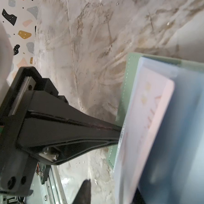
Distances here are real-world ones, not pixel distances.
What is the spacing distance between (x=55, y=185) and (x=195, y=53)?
32.0cm

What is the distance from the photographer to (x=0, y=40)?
77 mm

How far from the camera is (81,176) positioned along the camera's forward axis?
0.714 feet

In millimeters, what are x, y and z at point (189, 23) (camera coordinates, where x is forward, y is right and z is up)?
(92, 54, 45)

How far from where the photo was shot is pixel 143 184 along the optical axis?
3.67 inches

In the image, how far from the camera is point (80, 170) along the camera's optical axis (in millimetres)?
217

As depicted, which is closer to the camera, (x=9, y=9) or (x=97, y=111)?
(x=97, y=111)

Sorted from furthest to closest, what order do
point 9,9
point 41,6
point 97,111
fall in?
point 9,9, point 41,6, point 97,111

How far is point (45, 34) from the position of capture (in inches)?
15.20

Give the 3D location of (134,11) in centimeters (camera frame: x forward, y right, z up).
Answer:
(13.1, 2.8, 7.4)

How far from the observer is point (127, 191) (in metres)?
0.080

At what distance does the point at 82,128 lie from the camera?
12.6cm

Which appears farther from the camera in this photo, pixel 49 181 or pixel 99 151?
pixel 49 181

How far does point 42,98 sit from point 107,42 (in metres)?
0.087

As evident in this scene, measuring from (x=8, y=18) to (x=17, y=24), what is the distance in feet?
0.092

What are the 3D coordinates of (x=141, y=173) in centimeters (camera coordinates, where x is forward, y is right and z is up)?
(7.5, 1.9, -3.3)

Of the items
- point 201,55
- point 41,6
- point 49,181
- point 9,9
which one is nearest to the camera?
point 201,55

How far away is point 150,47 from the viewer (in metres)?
0.117

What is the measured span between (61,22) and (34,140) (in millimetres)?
241

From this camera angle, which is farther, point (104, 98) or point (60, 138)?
point (104, 98)

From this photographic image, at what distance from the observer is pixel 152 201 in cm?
9.1

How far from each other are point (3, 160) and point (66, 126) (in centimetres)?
4.6
